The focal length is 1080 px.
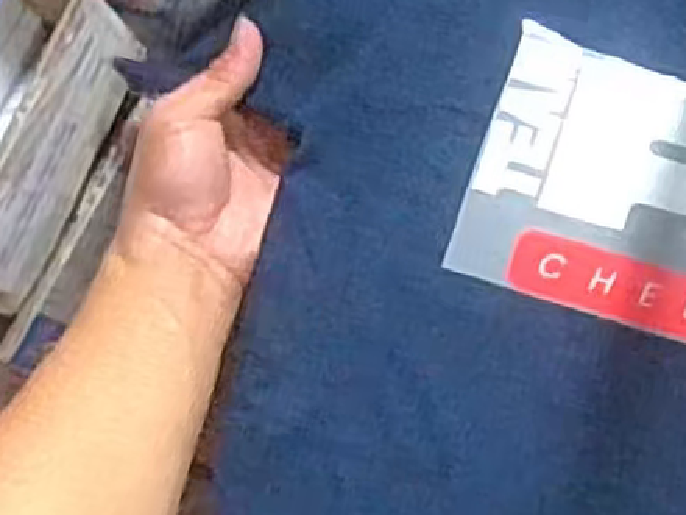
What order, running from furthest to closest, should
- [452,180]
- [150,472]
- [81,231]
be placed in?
[81,231], [452,180], [150,472]

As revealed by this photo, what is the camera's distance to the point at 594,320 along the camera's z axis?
472mm

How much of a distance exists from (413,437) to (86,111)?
24.5cm

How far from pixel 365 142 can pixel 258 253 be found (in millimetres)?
72

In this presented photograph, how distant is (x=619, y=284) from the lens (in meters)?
0.473

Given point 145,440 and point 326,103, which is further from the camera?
point 326,103

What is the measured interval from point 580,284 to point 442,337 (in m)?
0.067

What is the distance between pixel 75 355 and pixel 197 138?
0.108 meters

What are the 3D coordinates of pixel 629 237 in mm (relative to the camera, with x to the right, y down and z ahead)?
(130, -8, 479)

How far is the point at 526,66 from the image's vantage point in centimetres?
51.0

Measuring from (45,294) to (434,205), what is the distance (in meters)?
0.224

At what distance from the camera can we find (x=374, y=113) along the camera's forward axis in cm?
51.5

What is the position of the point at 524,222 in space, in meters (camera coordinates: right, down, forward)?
(0.083, -0.016, 0.492)

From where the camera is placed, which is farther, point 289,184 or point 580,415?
point 289,184

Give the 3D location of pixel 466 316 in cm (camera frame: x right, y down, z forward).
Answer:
(5.6, 2.6, 48.6)

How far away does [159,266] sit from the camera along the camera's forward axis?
49.9 centimetres

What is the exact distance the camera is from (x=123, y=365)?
46.7 centimetres

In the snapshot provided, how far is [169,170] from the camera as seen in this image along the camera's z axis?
502mm

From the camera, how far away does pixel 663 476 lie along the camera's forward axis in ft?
1.505

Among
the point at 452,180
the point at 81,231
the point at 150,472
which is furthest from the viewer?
the point at 81,231

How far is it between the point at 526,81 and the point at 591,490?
0.192m

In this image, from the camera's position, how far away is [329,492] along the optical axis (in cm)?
48.2

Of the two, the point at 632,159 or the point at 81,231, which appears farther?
the point at 81,231
